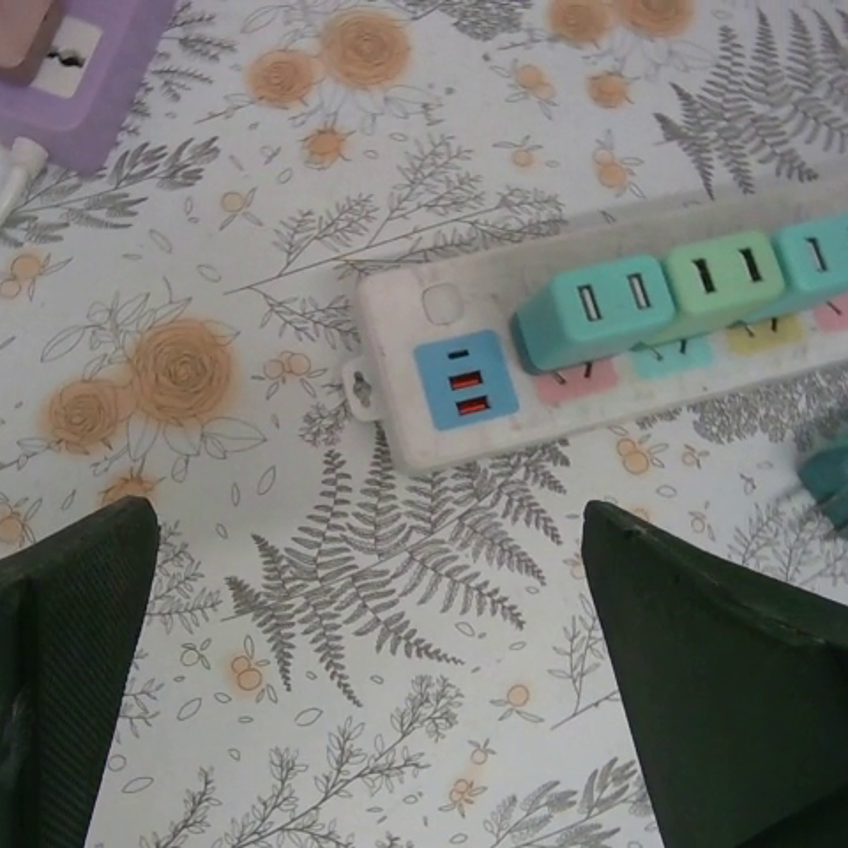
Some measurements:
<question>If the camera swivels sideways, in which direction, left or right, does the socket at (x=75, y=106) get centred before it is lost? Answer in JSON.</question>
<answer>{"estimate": "left"}</answer>
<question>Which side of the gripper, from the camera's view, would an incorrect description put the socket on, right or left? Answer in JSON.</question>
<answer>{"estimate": "right"}</answer>
